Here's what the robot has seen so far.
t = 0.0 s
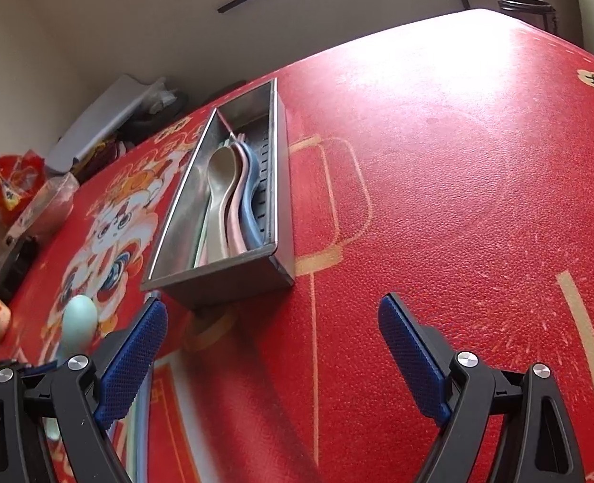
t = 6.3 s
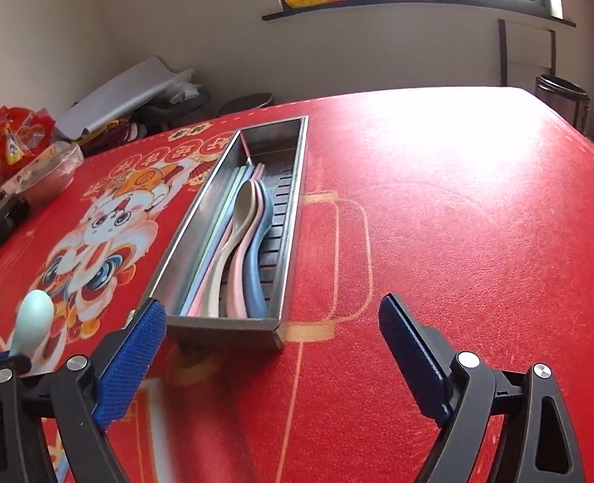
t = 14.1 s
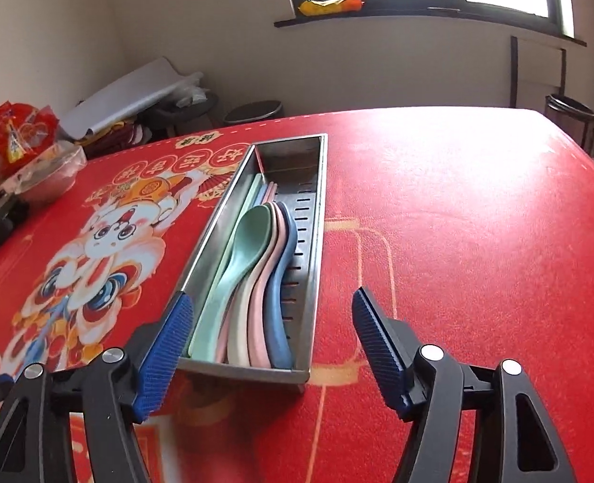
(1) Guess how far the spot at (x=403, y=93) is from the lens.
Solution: About 107.0 centimeters.
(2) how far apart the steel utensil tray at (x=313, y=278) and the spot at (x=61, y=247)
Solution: The distance is about 38.9 centimeters.
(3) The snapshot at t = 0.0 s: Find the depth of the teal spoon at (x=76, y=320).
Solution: About 19.7 centimeters.
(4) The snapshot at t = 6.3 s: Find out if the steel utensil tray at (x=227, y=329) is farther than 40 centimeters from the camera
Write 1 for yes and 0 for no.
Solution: 0
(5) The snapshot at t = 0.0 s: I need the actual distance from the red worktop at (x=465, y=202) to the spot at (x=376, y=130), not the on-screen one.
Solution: About 11.6 centimeters, straight-line.
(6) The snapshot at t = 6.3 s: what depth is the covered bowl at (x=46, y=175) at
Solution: 43.8 centimeters.
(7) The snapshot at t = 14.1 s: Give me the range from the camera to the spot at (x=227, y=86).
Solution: It's roughly 114.2 centimeters from the lens.
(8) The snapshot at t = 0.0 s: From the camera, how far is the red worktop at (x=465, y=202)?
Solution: It's about 15.6 centimeters away.
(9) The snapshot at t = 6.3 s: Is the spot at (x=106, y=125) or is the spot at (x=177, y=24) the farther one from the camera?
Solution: I'd go with the spot at (x=177, y=24).
